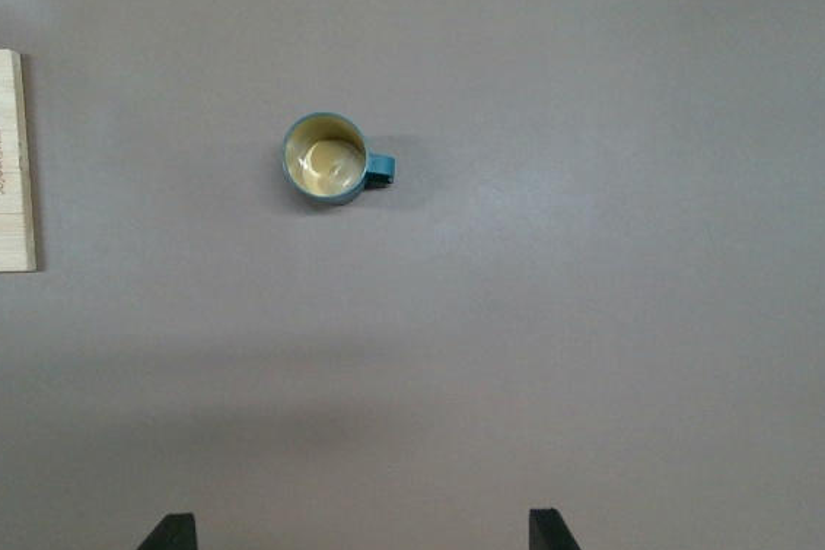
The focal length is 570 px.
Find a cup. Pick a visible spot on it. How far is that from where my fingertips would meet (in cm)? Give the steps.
Where the fingertips would meet: at (365, 518), depth ≈ 16.4 cm
Cup: at (330, 164), depth ≈ 62.0 cm
Ahead = object depth - fingertip depth = 62.0 - 16.4 = 45.6 cm
Right of the fingertips ≈ -6.9 cm
Down from the fingertips ≈ -22.3 cm
Distance = √(ahead² + right² + down²) = √(45.6² + (-6.9)² + (-22.3)²) = 51.2 cm
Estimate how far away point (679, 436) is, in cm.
65.1
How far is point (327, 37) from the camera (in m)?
0.618
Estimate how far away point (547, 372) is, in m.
0.646
